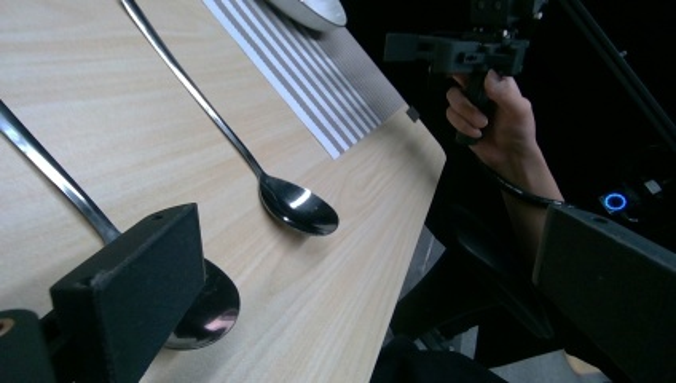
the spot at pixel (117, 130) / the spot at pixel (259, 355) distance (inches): 5
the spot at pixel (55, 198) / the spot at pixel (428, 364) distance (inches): 11
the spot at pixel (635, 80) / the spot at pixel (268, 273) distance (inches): 50
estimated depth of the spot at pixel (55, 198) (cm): 12
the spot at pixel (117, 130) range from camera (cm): 15
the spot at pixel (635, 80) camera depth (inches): 39
